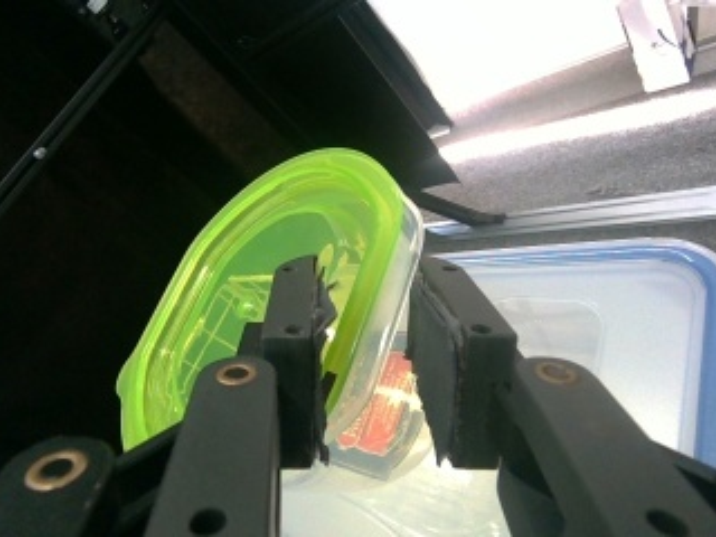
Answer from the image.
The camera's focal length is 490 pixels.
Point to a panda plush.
Not in frame
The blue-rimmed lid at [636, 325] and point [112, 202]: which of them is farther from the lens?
Point [112, 202]
